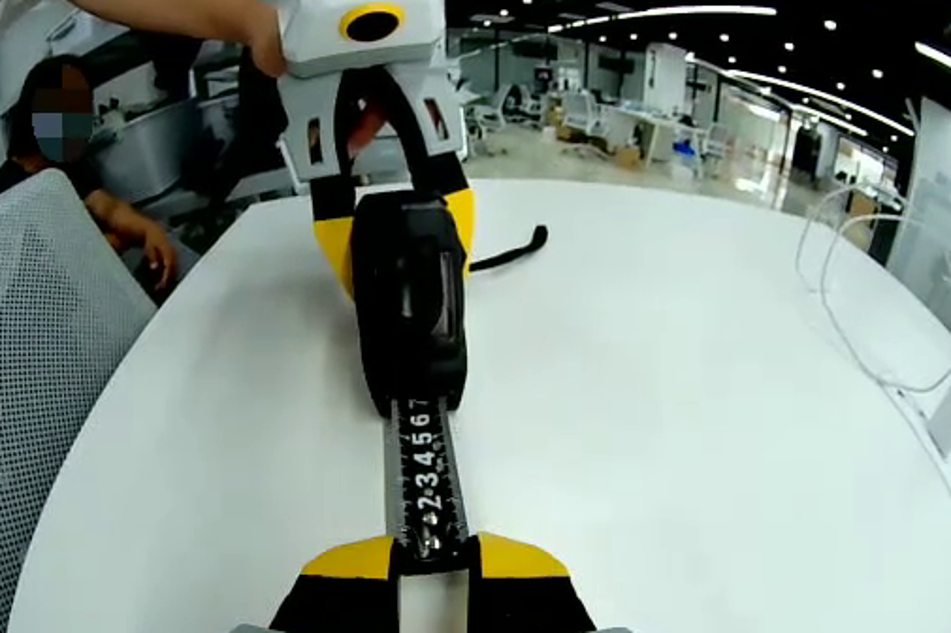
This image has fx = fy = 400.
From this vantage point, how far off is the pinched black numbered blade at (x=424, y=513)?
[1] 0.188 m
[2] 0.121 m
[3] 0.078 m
[2] 0.121 m
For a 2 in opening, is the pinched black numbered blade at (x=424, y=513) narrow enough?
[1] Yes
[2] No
[1] Yes
